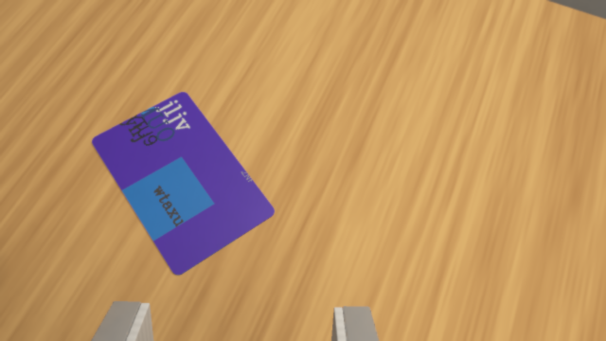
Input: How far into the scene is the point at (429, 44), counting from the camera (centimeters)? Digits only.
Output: 29.7
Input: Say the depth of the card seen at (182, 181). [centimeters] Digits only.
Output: 24.9
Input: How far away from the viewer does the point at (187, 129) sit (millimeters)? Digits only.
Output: 263
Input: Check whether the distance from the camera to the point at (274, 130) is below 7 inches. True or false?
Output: False
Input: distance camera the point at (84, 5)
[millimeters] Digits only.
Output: 300
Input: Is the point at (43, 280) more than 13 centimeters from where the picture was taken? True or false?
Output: True
